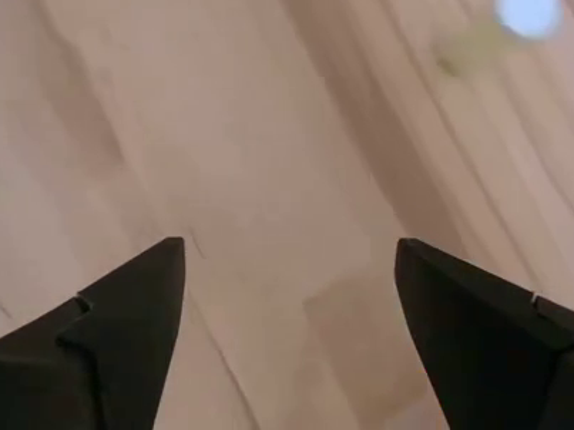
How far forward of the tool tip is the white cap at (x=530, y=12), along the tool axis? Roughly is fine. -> About 11 centimetres
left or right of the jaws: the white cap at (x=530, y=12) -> Right
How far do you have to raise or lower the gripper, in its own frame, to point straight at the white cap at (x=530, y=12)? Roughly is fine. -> 5 centimetres up
